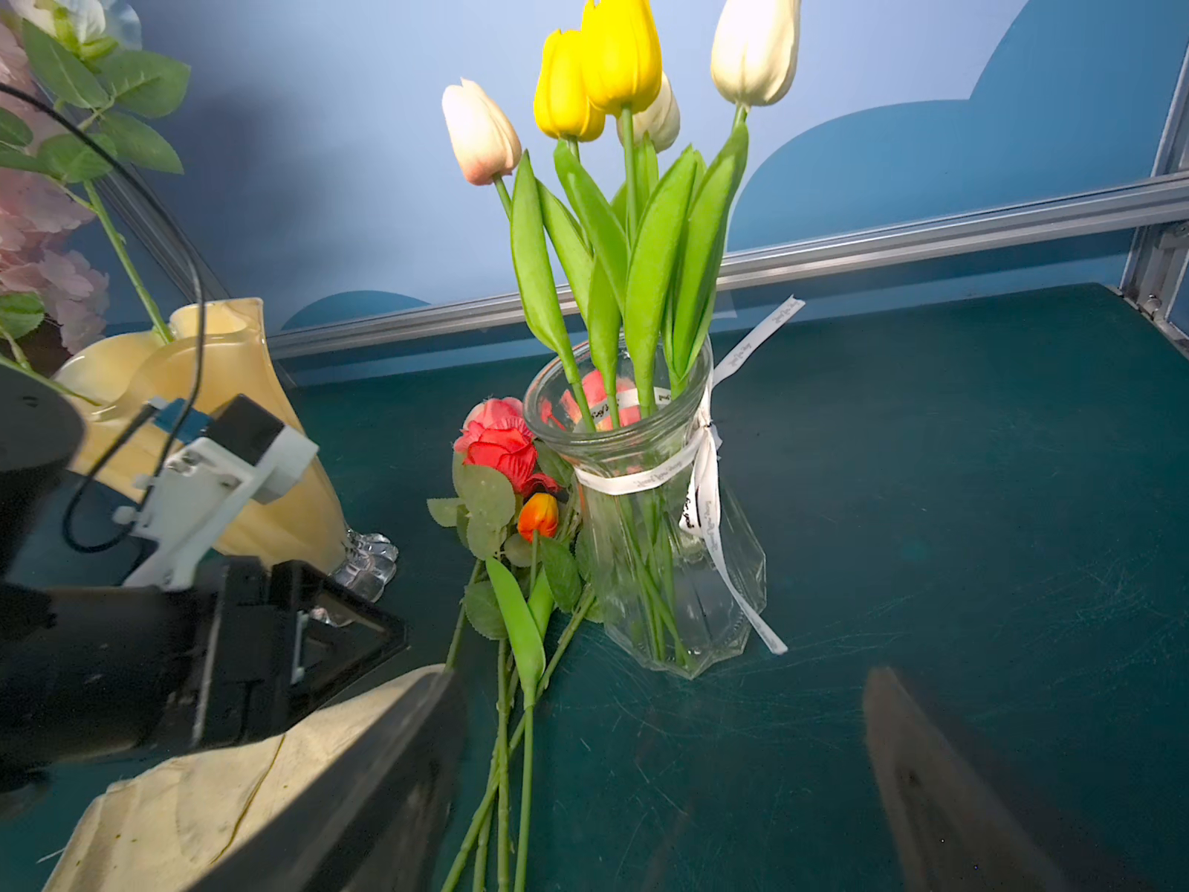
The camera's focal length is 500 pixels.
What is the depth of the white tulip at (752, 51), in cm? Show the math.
Actual span ~ 3.3 cm
Opposite edges: (713, 51), (797, 53)
Span in pixels = sqrt((797 - 713)**2 + (53 - 51)**2) = 84 px
Distance = focal length * actual span / span in pixels = 500 * 3.3 / 84 = 19.6 cm
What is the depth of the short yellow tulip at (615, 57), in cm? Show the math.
Actual span ~ 3.3 cm
Opposite edges: (582, 57), (661, 57)
Span in pixels = 661 - 582 = 79 px
Distance = focal length * actual span / span in pixels = 500 * 3.3 / 79 = 20.9 cm
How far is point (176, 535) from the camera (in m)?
0.224
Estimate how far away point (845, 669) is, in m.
0.298
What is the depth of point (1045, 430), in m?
0.396
